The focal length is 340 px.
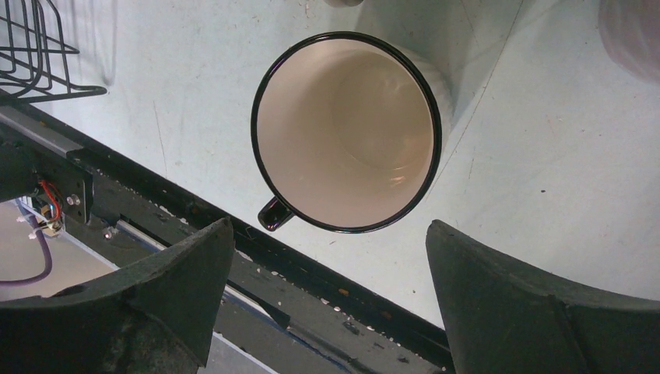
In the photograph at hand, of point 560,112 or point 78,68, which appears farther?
point 78,68

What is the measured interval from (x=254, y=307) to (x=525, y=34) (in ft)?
1.047

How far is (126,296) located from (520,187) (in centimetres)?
21.9

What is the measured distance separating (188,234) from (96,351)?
11.87 inches

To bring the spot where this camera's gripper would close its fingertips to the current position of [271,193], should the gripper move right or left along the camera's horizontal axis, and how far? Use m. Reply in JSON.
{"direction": "left", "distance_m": 0.052}

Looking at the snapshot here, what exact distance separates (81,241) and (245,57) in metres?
0.344

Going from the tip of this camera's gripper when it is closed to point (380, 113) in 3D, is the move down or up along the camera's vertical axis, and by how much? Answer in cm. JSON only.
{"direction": "up", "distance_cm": 6.7}

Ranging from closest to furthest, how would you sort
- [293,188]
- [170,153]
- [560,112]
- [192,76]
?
[293,188] < [560,112] < [192,76] < [170,153]

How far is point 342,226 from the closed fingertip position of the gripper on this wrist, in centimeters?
1.4

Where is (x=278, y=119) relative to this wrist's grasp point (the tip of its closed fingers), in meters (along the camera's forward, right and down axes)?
(0.018, -0.026, -0.050)

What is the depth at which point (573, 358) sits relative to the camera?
6.1 centimetres

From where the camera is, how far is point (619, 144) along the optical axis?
0.613ft

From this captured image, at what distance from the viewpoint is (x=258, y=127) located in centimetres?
16.1

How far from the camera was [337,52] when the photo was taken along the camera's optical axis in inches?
5.74

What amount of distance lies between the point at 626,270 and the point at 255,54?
28.9 cm

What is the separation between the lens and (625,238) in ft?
0.658

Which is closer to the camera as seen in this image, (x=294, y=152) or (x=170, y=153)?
(x=294, y=152)

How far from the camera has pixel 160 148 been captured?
12.79 inches

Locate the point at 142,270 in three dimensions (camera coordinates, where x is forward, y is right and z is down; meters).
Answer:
(0.089, -0.051, 0.022)

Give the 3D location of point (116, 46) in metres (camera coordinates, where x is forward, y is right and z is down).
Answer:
(0.305, -0.199, -0.129)

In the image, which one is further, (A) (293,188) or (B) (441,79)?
(B) (441,79)

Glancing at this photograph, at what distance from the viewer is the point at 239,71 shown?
26.5 centimetres

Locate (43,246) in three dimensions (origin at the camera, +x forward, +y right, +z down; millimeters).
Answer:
(449, -391, 80)

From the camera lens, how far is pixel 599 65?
0.587 ft

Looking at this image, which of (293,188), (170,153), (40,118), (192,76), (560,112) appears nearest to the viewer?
(293,188)

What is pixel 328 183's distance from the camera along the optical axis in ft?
0.607

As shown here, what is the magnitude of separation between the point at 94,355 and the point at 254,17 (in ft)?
0.791
